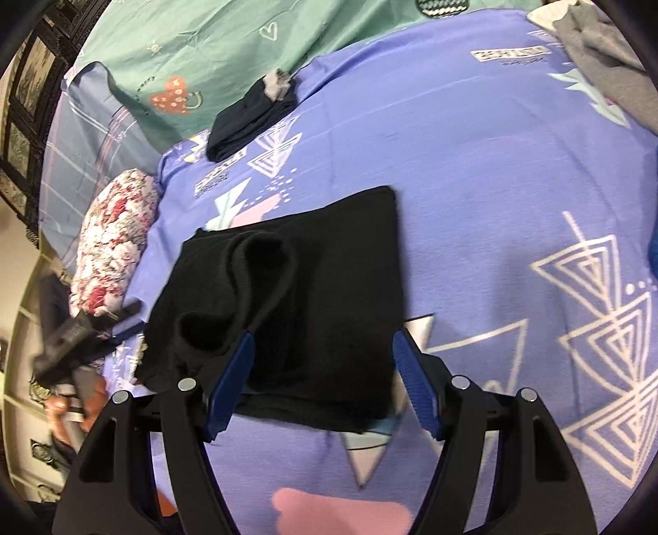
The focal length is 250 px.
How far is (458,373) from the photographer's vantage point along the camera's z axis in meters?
0.12

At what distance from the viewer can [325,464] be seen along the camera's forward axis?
0.12 meters

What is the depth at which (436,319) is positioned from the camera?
0.477ft

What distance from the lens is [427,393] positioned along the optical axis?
7.2 cm

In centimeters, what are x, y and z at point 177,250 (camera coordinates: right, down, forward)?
(-29.1, -3.7, 43.3)

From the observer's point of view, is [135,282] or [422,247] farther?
[135,282]

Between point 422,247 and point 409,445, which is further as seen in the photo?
point 422,247

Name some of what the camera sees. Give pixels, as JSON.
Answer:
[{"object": "loose roll", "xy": [255, 283]}, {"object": "pants", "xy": [337, 288]}]

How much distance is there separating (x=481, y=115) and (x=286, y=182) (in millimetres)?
260

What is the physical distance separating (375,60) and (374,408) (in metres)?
0.51

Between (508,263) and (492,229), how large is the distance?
2.9 centimetres

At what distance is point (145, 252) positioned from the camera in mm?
579

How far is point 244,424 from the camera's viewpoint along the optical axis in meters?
0.16

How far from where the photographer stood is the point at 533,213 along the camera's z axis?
0.14 metres

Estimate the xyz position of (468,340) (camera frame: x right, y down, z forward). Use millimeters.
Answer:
(83, 42, 128)

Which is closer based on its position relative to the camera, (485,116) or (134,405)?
(134,405)

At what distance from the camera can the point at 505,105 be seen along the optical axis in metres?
0.19

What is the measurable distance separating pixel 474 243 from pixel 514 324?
64 millimetres
